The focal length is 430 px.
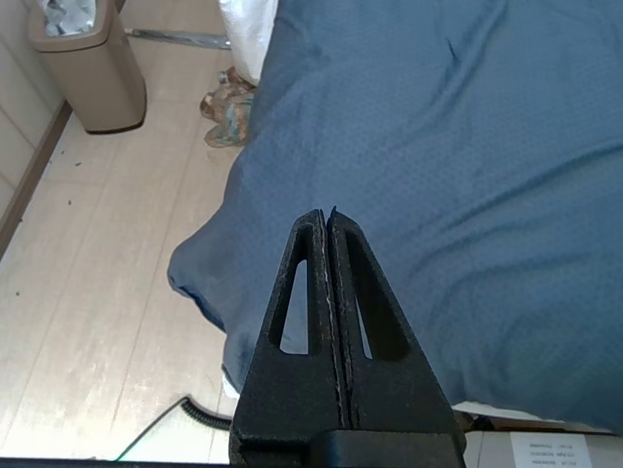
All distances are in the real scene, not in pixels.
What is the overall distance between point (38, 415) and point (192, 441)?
1.255ft

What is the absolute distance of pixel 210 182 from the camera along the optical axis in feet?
4.12

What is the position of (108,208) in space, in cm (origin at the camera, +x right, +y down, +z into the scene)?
(-59.5, -7.4, 121.7)

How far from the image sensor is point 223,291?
1.474 ft

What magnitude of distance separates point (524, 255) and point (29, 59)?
1355 mm

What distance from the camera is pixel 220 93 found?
1.29 m

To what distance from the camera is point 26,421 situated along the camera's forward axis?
0.96 meters

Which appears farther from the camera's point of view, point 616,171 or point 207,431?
point 207,431

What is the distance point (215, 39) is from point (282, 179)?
129.7 cm

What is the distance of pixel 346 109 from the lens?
42.0 centimetres

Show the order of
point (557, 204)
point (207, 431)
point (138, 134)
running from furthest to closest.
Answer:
point (138, 134) > point (207, 431) > point (557, 204)

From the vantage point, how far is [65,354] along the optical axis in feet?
3.39

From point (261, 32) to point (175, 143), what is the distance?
0.47 m

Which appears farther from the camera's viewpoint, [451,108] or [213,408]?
[213,408]

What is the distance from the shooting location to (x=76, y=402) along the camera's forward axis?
3.236 feet

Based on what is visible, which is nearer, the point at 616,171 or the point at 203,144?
the point at 616,171

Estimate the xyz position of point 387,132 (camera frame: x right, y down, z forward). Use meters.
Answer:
(0.071, -0.096, 0.407)

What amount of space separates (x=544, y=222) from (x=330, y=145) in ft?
0.65

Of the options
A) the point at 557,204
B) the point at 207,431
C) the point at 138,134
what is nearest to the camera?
the point at 557,204

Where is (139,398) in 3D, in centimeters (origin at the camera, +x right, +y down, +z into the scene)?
(-41.6, 39.8, 99.7)

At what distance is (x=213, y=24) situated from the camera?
59.40 inches

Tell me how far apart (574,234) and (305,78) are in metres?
0.29

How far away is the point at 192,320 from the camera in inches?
42.63
